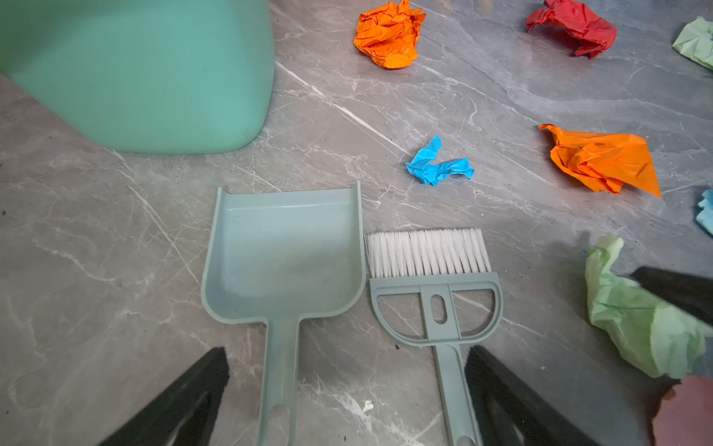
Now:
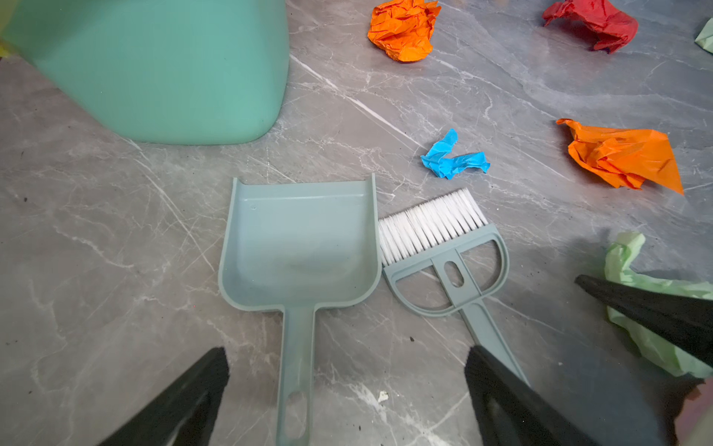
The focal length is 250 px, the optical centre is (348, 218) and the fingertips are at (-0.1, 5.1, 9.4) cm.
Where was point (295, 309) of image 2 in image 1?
[279, 320]
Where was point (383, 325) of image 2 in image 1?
[368, 334]
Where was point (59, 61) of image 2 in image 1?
[36, 72]
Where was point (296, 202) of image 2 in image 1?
[282, 211]
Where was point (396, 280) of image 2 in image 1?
[378, 294]
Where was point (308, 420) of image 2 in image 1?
[291, 432]
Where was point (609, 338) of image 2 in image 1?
[590, 341]
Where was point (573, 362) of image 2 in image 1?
[556, 366]
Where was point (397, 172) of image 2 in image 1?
[383, 179]
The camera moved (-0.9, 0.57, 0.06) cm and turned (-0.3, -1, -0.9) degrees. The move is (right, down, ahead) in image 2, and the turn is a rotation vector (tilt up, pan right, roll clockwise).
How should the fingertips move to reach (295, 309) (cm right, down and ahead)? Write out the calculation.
In image 1: (279, 320)
Lens distortion: small
Corrected for the turn = (279, 320) rotated by (0.3, 1, 0.9) degrees = (282, 317)
Shift in x = 282 − 295 = -13 px
Pixels from centre = 282 − 348 = -66 px
Depth = (focal length × move right − pixels from centre × move ahead) ÷ shift = (250 × (-0.9) − (-66) × 0.06) ÷ (-13) = (-225 − (-3.96)) ÷ (-13) = -221.04 ÷ (-13) = 17.0 cm
Right of the camera ≈ -3.6 cm
Down from the camera ≈ 5.8 cm
From the fingertips = (right, down, depth) − fingertips = (-3.6, 5.8, 17.0) − (-0.1, 5.1, 9.4) = (-3.5, 0.7, 7.6) cm
Would the fingertips close on that exact spot? no
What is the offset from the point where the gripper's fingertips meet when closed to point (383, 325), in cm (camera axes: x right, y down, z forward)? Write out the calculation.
In image 1: (368, 334)
Lens distortion: small
Corrected for the turn = (368, 334) rotated by (0.3, 1, 0.9) degrees = (371, 333)
Shift in x = 371 − 383 = -12 px
Pixels from centre = 371 − 348 = 23 px
Depth = (focal length × move right − pixels from centre × move ahead) ÷ shift = (250 × (-0.9) − 23 × 0.06) ÷ (-12) = (-225 − 1.38) ÷ (-12) = -226.38 ÷ (-12) = 18.9 cm
Right of the camera ≈ 2.6 cm
Down from the camera ≈ 7.5 cm
From the fingertips = (right, down, depth) − fingertips = (2.6, 7.5, 18.9) − (-0.1, 5.1, 9.4) = (2.7, 2.4, 9.5) cm
Would the fingertips close on that exact spot? no
